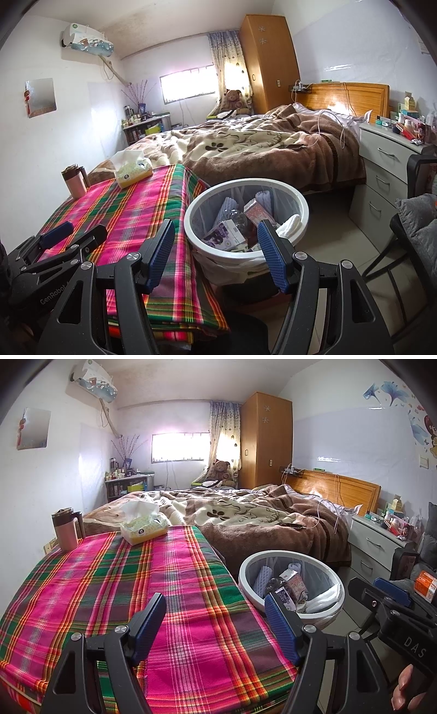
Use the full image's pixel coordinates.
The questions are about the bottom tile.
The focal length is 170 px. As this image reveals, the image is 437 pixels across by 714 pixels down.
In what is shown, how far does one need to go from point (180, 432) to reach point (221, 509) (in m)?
2.21

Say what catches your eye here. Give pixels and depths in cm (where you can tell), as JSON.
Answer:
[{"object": "red-and-white carton", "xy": [297, 584], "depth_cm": 35.5}, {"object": "plaid tablecloth", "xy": [114, 577], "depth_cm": 30.5}, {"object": "pink mug", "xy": [65, 531]}, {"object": "tissue box", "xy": [143, 527], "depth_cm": 44.3}, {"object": "bed", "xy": [246, 515], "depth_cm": 95.4}, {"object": "purple milk carton", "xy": [286, 598]}]

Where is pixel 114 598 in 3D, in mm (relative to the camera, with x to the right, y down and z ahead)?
(-182, 86, 253)

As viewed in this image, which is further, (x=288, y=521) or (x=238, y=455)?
(x=238, y=455)

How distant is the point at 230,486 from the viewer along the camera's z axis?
253.6 cm

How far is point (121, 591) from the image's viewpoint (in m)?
0.27

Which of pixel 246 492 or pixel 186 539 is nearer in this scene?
pixel 186 539

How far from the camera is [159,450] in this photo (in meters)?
2.29

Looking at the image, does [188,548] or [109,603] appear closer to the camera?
[109,603]

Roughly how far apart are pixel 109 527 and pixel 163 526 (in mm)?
384

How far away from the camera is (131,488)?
2.13 meters

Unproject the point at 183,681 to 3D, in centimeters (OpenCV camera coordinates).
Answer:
(-3.7, 14.5, 14.3)

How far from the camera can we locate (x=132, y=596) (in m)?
0.27

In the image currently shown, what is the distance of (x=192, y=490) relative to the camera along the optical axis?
1709 millimetres

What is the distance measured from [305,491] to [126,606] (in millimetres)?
1956

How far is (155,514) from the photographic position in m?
0.50

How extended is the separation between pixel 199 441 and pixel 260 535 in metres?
2.43

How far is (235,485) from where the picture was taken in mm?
2617
